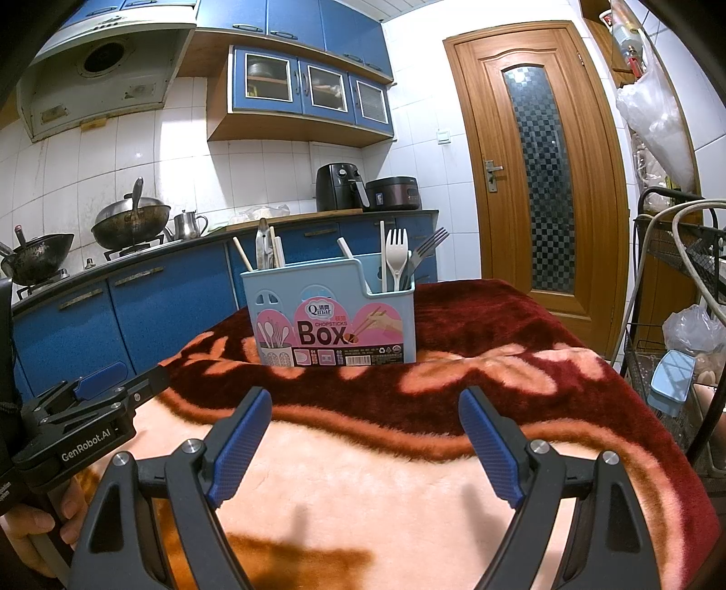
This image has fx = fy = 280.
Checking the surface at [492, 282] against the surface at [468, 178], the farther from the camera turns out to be the surface at [468, 178].
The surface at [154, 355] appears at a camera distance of 61 cm.
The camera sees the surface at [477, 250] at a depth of 147 cm.
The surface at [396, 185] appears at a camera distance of 141 cm.
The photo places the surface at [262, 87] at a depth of 86 cm.
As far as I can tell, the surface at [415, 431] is 18 cm from the camera.
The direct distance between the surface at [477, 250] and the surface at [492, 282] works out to 111 cm.
